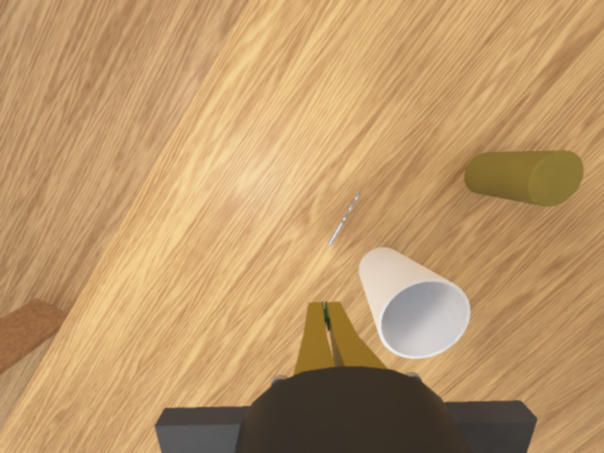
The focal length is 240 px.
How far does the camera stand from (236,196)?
0.959 feet

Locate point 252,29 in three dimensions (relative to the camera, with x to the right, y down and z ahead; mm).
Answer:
(-51, -201, 246)

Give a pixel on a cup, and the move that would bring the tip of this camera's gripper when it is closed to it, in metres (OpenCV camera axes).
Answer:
(416, 308), offset (0.122, 0.052, 0.151)

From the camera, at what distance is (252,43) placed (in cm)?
25.0

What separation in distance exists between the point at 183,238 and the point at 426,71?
34.3cm

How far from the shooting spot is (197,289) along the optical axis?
0.324 meters

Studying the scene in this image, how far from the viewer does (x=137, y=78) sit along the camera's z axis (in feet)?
3.409

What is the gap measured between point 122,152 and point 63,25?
0.510 m

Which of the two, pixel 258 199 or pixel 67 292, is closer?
pixel 258 199

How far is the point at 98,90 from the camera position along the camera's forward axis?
1044 millimetres

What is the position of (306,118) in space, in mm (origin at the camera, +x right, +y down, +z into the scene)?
(5, -122, 272)

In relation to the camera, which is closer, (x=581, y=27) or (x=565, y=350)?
(x=581, y=27)

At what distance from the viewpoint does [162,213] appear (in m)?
0.294

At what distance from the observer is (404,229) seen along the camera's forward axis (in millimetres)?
315

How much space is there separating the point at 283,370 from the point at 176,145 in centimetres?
34.6

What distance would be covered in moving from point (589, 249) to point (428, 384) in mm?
303

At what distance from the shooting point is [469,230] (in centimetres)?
32.0

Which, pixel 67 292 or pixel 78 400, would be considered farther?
pixel 67 292

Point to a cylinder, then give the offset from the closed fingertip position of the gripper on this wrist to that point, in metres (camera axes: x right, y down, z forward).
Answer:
(526, 176), offset (0.193, -0.090, 0.089)
